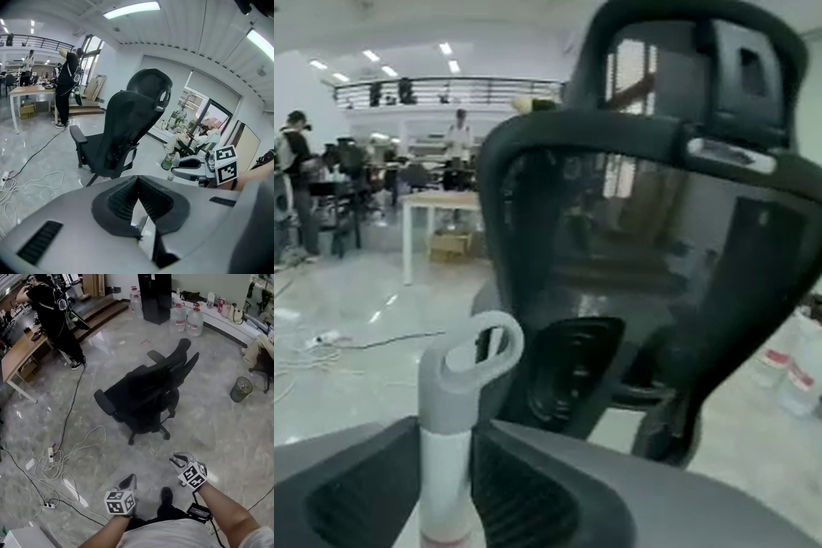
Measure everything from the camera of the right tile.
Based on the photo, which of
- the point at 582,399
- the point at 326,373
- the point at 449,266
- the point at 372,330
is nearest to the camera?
the point at 582,399

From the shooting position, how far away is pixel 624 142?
276 mm

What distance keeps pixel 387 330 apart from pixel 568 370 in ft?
4.956

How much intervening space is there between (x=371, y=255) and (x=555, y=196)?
131.83 inches

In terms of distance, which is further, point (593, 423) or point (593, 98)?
point (593, 423)

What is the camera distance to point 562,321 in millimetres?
446

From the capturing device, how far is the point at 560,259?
38.5cm

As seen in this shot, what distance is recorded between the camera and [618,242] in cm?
37.2

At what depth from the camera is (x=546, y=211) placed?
347 millimetres

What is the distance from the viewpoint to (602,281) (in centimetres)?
40.4

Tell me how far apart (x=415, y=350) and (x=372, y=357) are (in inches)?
10.05

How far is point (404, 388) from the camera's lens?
1151mm

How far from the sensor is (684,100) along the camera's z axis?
29.2 cm

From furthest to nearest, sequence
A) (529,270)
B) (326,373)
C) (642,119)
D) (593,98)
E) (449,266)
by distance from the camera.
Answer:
1. (449,266)
2. (326,373)
3. (529,270)
4. (593,98)
5. (642,119)

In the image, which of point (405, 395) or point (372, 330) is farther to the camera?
point (372, 330)

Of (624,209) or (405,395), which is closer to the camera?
(624,209)

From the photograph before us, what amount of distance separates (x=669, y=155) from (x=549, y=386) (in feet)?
1.438

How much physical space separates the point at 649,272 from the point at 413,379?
1.273 m

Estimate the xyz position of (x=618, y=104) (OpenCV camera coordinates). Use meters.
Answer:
(0.091, -0.196, 0.312)

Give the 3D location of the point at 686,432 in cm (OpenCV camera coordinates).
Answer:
(28.9, 30.2, 51.5)

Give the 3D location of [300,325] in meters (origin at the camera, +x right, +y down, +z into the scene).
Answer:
(-1.606, 0.350, 1.341)

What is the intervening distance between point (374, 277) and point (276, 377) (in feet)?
5.055

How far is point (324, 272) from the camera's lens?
2.220m
